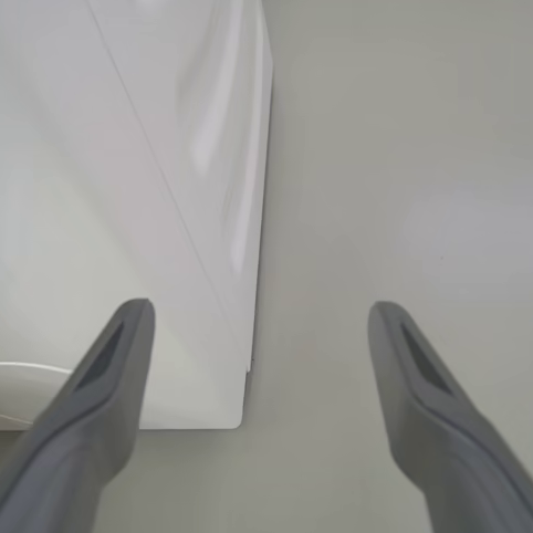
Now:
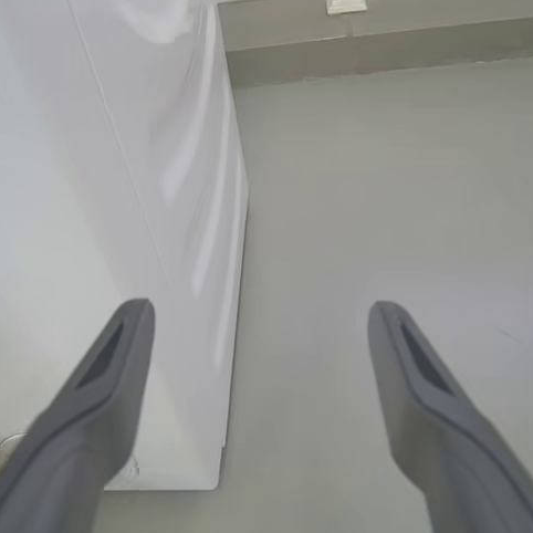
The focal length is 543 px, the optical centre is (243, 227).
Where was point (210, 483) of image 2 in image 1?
[232, 422]
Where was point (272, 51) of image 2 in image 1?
out of view
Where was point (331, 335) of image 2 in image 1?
[381, 234]
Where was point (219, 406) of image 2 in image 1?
[242, 323]
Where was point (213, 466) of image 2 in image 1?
[236, 399]
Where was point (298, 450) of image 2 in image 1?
[343, 375]
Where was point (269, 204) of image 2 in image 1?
[299, 81]
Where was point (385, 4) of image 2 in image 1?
out of view
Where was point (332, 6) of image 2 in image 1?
out of view
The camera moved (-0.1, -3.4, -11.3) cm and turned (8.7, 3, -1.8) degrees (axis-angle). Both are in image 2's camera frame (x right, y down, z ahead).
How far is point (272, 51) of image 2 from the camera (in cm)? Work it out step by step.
Same point in image 1: out of view, so can't triangulate
Depth by eye: about 90.1 cm
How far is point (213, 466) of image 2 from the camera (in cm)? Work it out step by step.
Same point in image 1: (236, 399)
Lens distortion: small
Corrected for the turn = (236, 399) rotated by (-8.7, -3, 1.8) degrees = (199, 495)
Parallax in y = 495 - 466 = 29 px
Pixels from centre = 495 - 227 = 268 px
Depth = (focal length * move down - pixels from centre * move ahead) / parallax = (543 * (-3.4) - 268 * (-11.3)) / 29 = (-1846.2 - (-3028.4)) / 29 = 1182.2 / 29 = 40.8 cm
